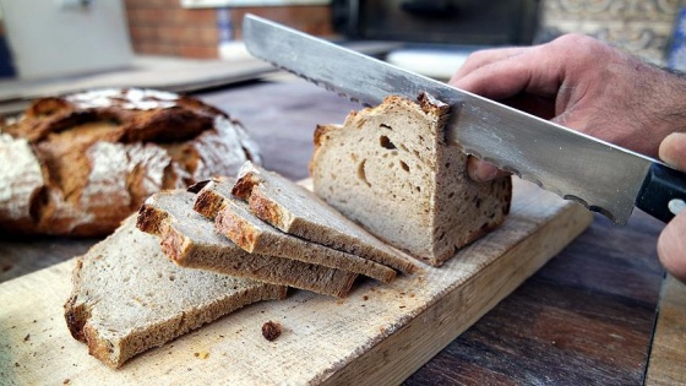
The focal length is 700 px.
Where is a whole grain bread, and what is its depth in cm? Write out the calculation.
Pixel: (223, 254)
Opposite edges: (140, 215), (346, 293)
Size in the image = sqrt((346 - 140)^2 + (293 - 215)^2) = 220 px
True size ≈ 10.5 cm
Distance from the camera = focal length * true size / size in the image = 700 * 10.5 / 220 = 33.4 cm
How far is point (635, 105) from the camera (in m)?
0.369
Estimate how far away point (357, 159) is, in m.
0.400
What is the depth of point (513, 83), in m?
0.397
